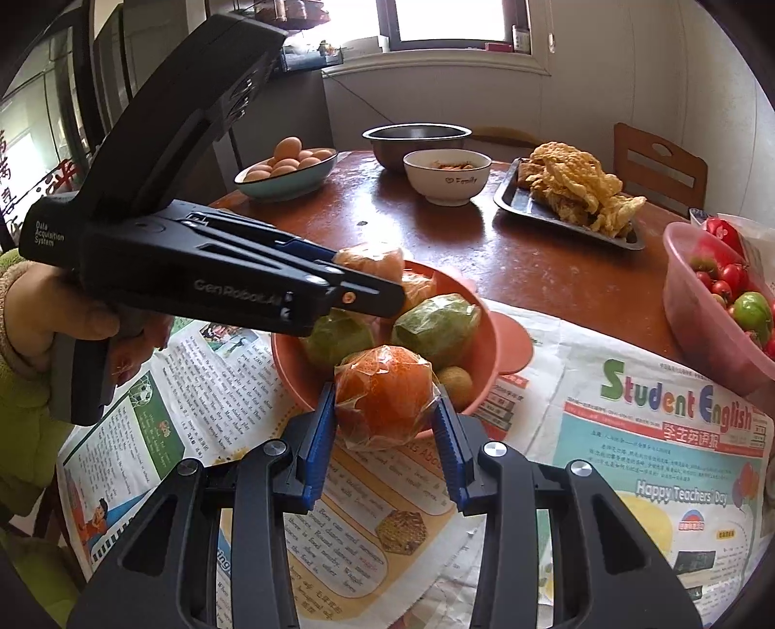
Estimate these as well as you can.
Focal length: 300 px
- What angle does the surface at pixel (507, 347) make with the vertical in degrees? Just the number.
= 85
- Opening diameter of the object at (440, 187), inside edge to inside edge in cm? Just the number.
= 11.1
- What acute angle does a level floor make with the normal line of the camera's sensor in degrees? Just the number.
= 44
